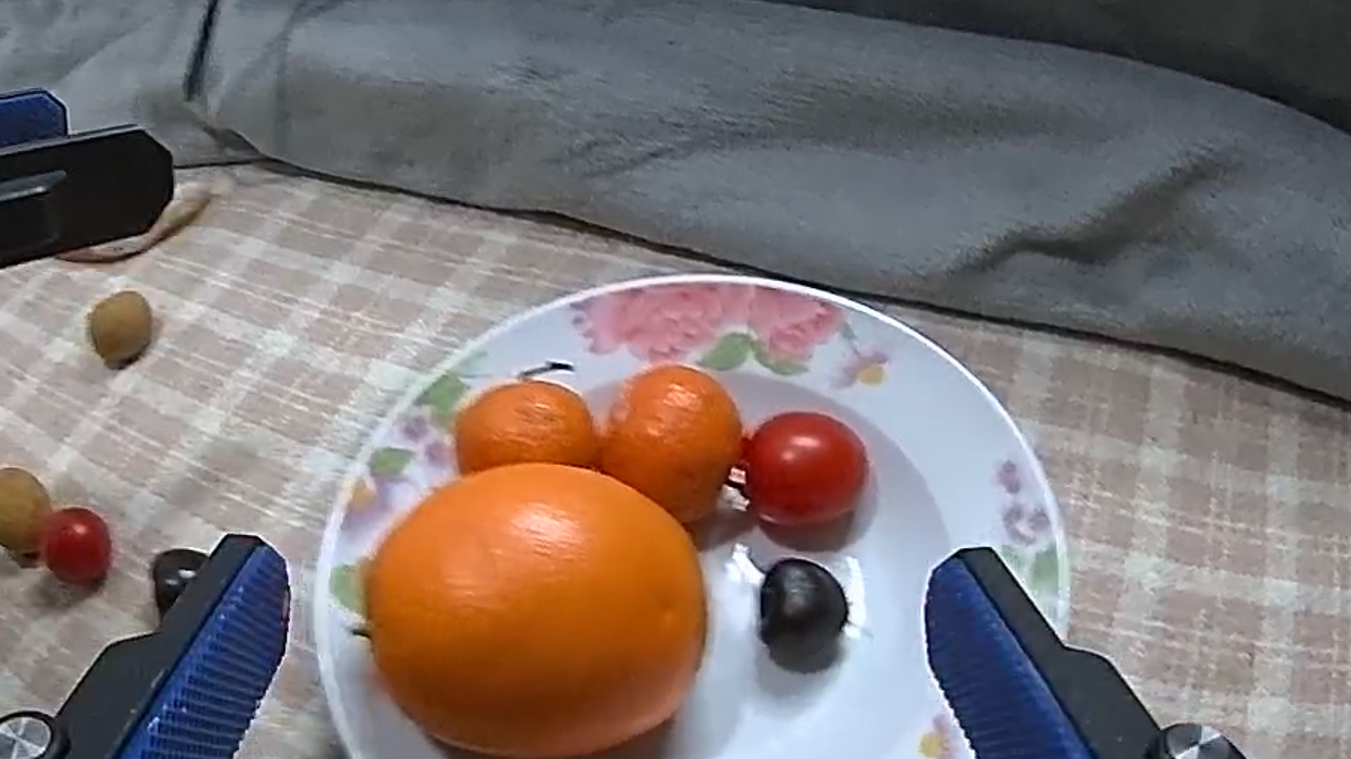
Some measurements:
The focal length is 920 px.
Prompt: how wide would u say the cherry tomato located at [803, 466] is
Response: 32 mm

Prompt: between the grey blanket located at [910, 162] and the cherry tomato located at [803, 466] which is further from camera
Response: The grey blanket

